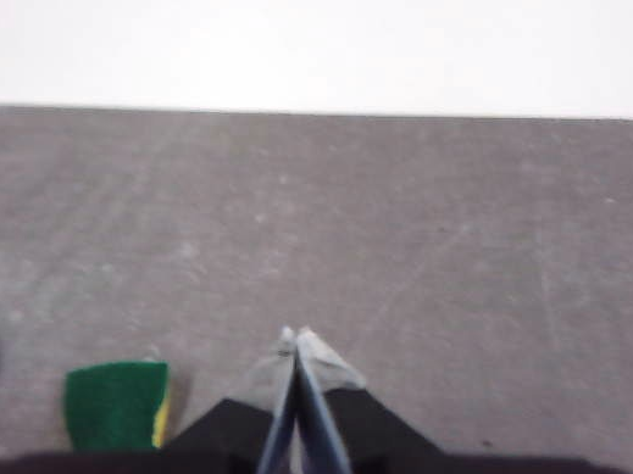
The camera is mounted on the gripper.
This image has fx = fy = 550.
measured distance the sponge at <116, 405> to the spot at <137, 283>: 16.4 centimetres
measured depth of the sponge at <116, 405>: 34.0 centimetres
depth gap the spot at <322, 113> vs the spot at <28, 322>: 35.4 centimetres
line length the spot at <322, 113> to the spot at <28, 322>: 49.7 centimetres
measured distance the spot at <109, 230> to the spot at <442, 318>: 33.6 centimetres
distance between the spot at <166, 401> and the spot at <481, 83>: 60.9 centimetres
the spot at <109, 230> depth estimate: 55.2 centimetres
